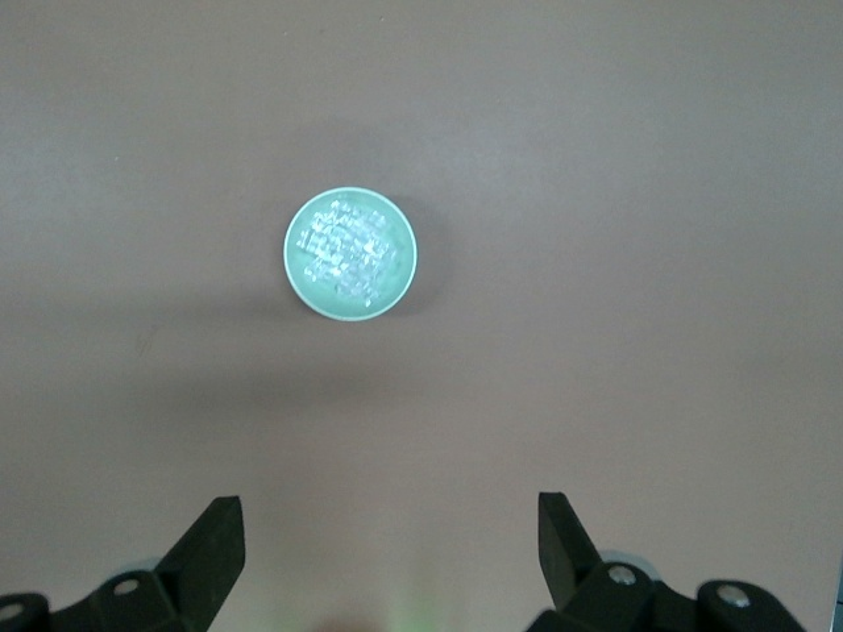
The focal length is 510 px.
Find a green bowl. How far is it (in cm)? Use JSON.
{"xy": [349, 242], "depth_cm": 54.2}
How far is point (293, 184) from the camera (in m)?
0.55
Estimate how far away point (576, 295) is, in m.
0.59
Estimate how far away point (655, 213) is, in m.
0.58
